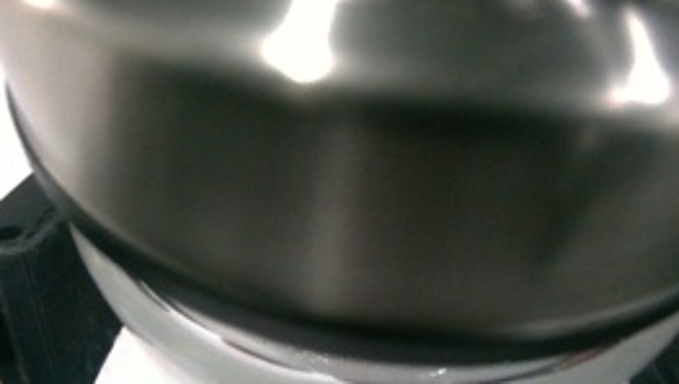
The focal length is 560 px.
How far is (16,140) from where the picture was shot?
0.24m

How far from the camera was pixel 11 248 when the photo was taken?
0.07 metres

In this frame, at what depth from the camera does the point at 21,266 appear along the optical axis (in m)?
0.07

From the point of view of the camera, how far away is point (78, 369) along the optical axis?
0.08 meters

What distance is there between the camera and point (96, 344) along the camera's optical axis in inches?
3.46

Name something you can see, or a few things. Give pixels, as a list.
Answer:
- lid (388, 166)

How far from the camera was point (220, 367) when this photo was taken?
71 mm

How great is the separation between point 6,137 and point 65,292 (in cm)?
19.1

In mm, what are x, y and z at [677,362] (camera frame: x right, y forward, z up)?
(52, 85, -26)

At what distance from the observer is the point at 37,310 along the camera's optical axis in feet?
0.24

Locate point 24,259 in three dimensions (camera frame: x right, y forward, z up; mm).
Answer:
(-41, 71, -9)

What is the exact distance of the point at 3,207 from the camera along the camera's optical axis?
8.1 cm
